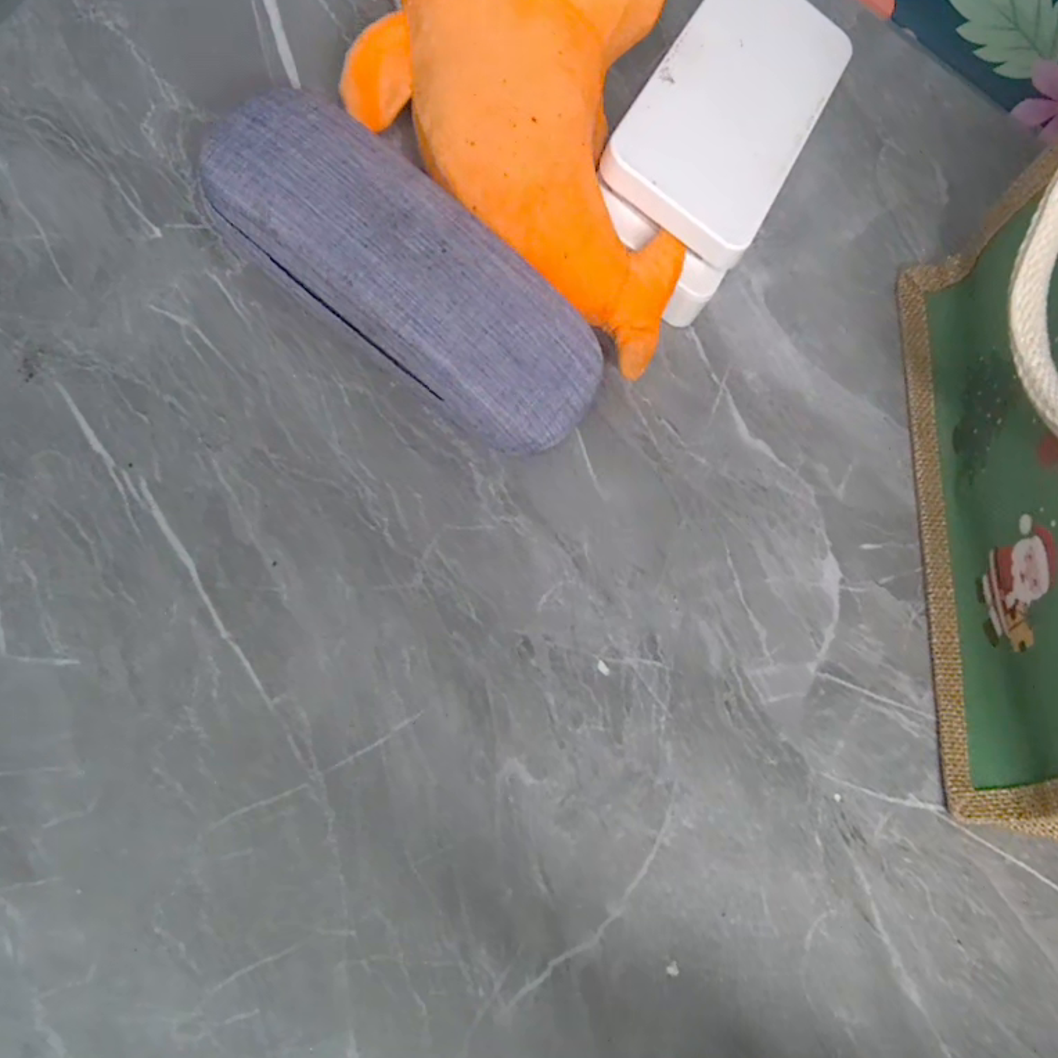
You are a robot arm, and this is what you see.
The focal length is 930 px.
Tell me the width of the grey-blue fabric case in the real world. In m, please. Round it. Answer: About 0.06 metres.
